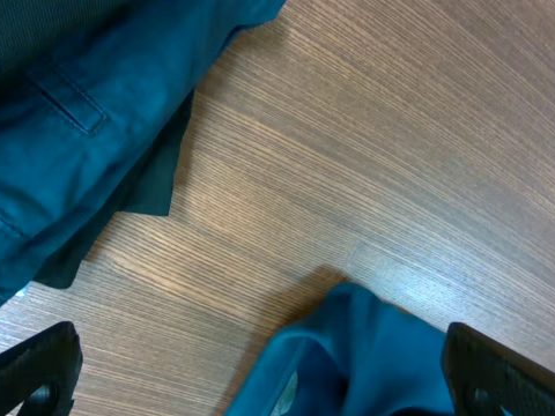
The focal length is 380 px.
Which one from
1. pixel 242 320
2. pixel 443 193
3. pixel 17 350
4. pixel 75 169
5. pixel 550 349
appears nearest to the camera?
pixel 17 350

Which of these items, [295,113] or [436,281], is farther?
[436,281]

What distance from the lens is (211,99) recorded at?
0.251 metres

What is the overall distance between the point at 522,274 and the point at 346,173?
21.0cm

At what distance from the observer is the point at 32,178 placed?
0.527 feet

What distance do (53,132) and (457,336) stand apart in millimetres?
174

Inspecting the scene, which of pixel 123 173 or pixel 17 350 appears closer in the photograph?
pixel 17 350

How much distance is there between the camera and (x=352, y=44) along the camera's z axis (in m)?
0.272

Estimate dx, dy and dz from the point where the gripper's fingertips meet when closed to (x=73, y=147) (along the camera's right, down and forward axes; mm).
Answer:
(-89, -62, 72)

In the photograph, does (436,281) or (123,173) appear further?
(436,281)

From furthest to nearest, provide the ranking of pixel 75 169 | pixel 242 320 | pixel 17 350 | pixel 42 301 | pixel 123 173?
1. pixel 242 320
2. pixel 42 301
3. pixel 123 173
4. pixel 75 169
5. pixel 17 350

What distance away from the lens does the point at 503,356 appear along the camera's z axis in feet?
0.246

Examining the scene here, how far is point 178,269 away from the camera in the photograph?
10.38 inches

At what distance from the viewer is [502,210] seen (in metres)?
0.338

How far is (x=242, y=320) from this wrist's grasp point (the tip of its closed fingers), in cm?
19.8

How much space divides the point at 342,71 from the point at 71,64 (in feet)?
0.592

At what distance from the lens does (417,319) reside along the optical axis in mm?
329

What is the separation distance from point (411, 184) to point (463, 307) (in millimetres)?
131

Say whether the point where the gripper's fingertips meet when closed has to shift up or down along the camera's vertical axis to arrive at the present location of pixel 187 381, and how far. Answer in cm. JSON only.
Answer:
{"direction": "down", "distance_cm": 9.8}

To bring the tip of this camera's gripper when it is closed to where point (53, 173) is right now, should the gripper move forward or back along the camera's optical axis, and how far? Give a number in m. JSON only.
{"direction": "forward", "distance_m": 0.069}

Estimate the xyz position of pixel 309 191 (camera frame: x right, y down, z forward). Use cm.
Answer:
(2.3, -1.3, 28.2)

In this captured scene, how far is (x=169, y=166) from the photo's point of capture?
0.220 meters

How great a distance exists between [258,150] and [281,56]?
0.219 ft

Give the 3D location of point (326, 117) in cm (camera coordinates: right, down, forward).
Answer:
(3.6, -6.6, 27.6)

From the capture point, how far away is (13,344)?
240 millimetres

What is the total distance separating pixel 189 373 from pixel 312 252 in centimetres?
13.1

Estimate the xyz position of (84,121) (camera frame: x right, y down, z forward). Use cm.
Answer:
(-8.8, -3.9, 16.8)
